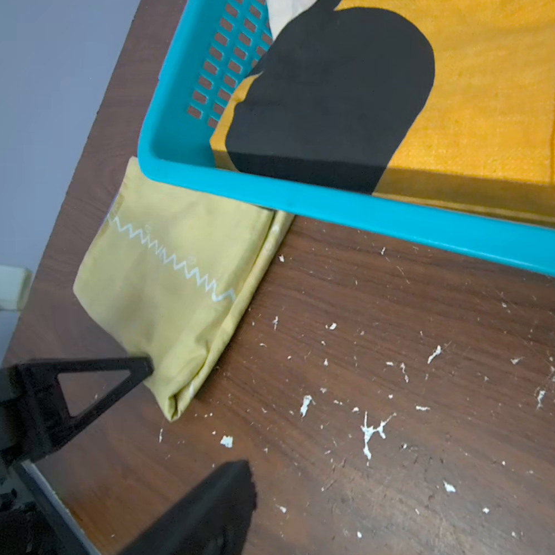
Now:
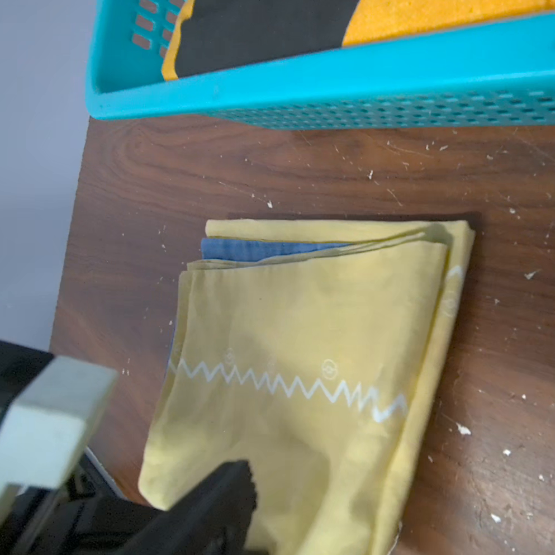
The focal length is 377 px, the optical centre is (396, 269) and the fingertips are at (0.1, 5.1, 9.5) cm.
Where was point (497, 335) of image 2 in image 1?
[484, 407]
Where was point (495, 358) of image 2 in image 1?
[481, 428]
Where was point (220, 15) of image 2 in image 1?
[275, 109]
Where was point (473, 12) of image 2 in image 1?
[496, 172]
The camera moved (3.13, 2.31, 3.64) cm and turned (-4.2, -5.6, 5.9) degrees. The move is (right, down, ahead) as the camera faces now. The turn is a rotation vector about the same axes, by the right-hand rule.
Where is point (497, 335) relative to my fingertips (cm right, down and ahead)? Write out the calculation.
Match in image 1: (484, 407)
Lens distortion: small
Without the rotation = (484, 407) rotated by (4.2, 5.6, -5.9) degrees = (534, 368)
Shift in x = 534 - 497 = 37 px
Pixels from centre = 534 - 396 = 138 px
Depth = (focal length × move right - pixels from centre × move ahead) / shift = (377 × 3.13 - 138 × 3.64) / 37 = (1180.01 - 502.32) / 37 = 677.69 / 37 = 18.3 cm
Right of the camera ≈ 4.9 cm
Down from the camera ≈ 3.0 cm
From the fingertips = (right, down, depth) - fingertips = (4.9, 3.0, 18.3) - (0.1, 5.1, 9.5) = (4.8, -2.1, 8.8) cm
Is that point where the fingertips would close? no
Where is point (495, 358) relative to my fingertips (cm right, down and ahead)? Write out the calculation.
Match in image 1: (481, 428)
Lens distortion: small
Without the rotation = (481, 428) rotated by (4.2, 5.6, -5.9) degrees = (533, 389)
Shift in x = 533 - 495 = 38 px
Pixels from centre = 533 - 396 = 137 px
Depth = (focal length × move right - pixels from centre × move ahead) / shift = (377 × 3.13 - 137 × 3.64) / 38 = (1180.01 - 498.68) / 38 = 681.33 / 38 = 17.9 cm
Right of the camera ≈ 4.7 cm
Down from the camera ≈ 3.9 cm
From the fingertips = (right, down, depth) - fingertips = (4.7, 3.9, 17.9) - (0.1, 5.1, 9.5) = (4.6, -1.2, 8.4) cm
Is that point where the fingertips would close? no
